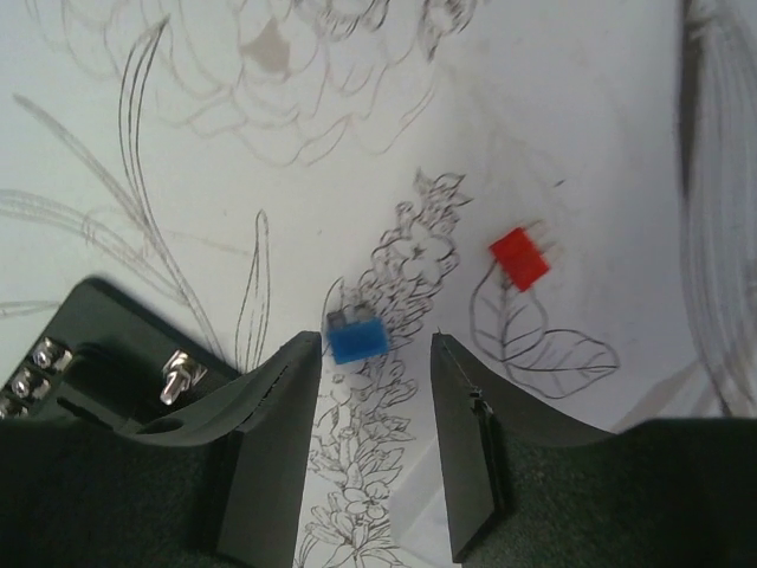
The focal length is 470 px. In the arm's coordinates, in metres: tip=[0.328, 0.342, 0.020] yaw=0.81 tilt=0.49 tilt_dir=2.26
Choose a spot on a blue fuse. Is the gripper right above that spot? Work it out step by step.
Blue fuse: at (358, 337)
Spot straight below the gripper: (364, 331)
Error right in the image ~ -0.002 m
Error up in the image ~ -0.002 m
Image right, in the arm's axes = (cos(yaw), sin(yaw)) = (cos(0.81), sin(0.81)) = (0.689, 0.724)
Image up, in the arm's axes = (-sin(yaw), cos(yaw)) = (-0.724, 0.689)
Move = error right * image right + error up * image up = -0.002 * (0.689, 0.724) + (-0.002) * (-0.724, 0.689) = (0.000, -0.003) m
New position = tip + move = (0.328, 0.342) + (0.000, -0.003) = (0.328, 0.339) m
Length of the move = sqrt(0.000**2 + (-0.003)**2) = 0.003 m
Lined up (within 0.02 m)? 0.003 < 0.02, so yes
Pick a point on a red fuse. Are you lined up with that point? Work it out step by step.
Red fuse: at (516, 253)
Spot straight below the gripper: (364, 331)
Error right in the image ~ 0.049 m
Error up in the image ~ 0.027 m
Image right, in the arm's axes = (cos(yaw), sin(yaw)) = (cos(0.81), sin(0.81)) = (0.689, 0.724)
Image up, in the arm's axes = (-sin(yaw), cos(yaw)) = (-0.724, 0.689)
Move = error right * image right + error up * image up = 0.049 * (0.689, 0.724) + 0.027 * (-0.724, 0.689) = (0.014, 0.054) m
New position = tip + move = (0.328, 0.342) + (0.014, 0.054) = (0.342, 0.396) m
Length of the move = sqrt(0.014**2 + 0.054**2) = 0.056 m
Lined up (within 0.02 m)? 0.056 >= 0.02, so no
